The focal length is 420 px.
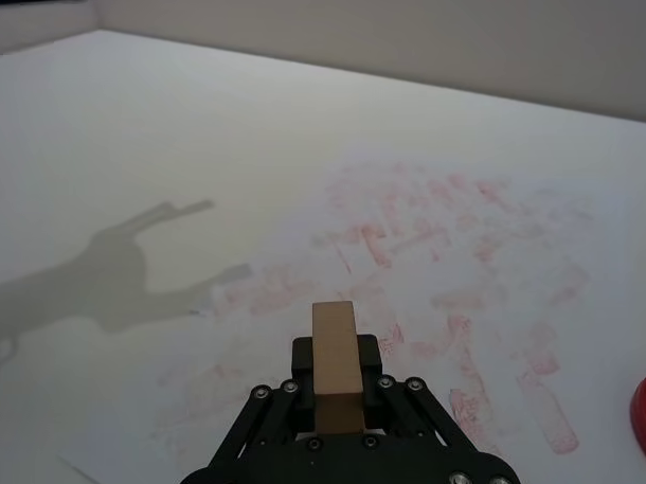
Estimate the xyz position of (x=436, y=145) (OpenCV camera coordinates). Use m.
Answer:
(0.096, -0.082, 0.353)

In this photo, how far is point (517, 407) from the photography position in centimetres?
18.0

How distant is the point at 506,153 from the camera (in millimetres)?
337

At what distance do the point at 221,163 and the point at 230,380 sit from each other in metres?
0.204

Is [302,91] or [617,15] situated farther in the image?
[302,91]

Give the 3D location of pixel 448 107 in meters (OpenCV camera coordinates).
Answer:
(0.122, -0.131, 0.403)

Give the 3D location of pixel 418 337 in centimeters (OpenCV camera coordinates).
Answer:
(4.8, 4.8, 20.9)

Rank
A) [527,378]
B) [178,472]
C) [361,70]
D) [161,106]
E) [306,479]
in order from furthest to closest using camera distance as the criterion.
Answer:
[361,70], [161,106], [527,378], [178,472], [306,479]

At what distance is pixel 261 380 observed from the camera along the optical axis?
19.1cm

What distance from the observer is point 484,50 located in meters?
0.406

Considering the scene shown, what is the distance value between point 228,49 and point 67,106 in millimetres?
235

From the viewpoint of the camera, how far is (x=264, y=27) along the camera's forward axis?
53.3 cm

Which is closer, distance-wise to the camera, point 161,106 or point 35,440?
point 35,440

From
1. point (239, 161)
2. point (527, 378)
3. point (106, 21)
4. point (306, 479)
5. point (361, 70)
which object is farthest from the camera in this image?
point (106, 21)

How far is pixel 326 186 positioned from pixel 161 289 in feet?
0.458

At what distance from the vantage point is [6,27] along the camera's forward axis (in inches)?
24.66

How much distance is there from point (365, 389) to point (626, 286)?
0.573 ft

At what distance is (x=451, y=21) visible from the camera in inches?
16.05

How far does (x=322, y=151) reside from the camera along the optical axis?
1.163ft

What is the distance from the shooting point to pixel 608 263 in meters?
0.241

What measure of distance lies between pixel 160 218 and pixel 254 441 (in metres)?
0.205

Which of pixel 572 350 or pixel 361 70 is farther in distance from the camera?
pixel 361 70

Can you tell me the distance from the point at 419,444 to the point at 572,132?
341 millimetres
